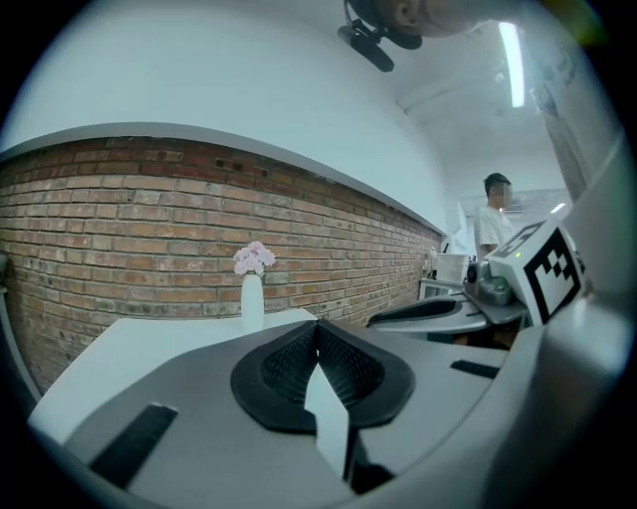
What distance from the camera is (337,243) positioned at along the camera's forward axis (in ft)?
2.709

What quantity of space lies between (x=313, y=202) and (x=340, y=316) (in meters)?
0.674

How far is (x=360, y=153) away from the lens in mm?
729

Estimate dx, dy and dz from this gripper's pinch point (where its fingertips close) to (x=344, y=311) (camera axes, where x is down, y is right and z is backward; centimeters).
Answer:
(31.9, 16.4, -75.8)

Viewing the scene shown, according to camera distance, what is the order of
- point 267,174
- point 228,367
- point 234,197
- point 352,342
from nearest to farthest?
point 228,367 → point 352,342 → point 234,197 → point 267,174

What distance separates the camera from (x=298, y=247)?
0.691 metres

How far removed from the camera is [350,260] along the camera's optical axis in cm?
88.6

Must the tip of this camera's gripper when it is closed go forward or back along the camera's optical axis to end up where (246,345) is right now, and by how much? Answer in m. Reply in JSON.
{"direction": "back", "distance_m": 0.040}

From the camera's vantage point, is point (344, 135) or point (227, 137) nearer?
point (227, 137)

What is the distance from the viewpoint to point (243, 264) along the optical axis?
418mm

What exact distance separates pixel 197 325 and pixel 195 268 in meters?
0.204

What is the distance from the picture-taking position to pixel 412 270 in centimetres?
143.4

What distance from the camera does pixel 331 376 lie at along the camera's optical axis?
85 millimetres

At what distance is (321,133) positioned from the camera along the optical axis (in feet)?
1.905

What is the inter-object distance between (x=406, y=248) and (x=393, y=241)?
0.907 ft

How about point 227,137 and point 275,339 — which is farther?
point 227,137

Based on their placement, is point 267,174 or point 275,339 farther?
point 267,174

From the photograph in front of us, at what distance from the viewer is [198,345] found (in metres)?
0.321

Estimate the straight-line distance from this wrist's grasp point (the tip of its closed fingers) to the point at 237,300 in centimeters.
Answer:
55.6

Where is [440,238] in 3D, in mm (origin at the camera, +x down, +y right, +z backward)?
(-223, 2153, -2173)

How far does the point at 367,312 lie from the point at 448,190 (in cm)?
292.6

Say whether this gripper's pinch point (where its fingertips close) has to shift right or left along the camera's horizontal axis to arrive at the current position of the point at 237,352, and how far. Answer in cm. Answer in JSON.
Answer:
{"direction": "left", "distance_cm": 4.9}

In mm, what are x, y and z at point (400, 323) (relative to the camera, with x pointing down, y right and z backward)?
(61, 70, -109)

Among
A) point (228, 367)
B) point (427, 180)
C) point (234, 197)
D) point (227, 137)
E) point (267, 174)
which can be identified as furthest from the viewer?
point (427, 180)

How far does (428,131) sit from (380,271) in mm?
2632

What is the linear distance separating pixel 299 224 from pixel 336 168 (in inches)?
12.36

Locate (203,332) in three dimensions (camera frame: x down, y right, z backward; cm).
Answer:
(26.9, -37.2, -38.7)
